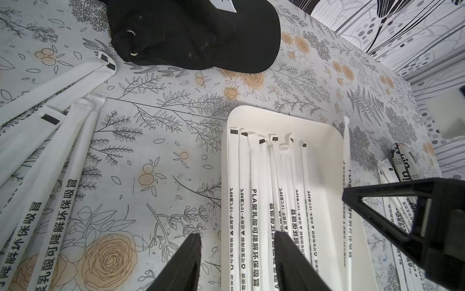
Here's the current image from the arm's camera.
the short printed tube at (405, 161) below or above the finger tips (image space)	Above
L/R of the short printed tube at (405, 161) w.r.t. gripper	Right
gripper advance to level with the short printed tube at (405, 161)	221 millimetres
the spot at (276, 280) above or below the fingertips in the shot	Below
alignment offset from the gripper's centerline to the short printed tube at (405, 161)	Right: 346 millimetres / down: 87 millimetres
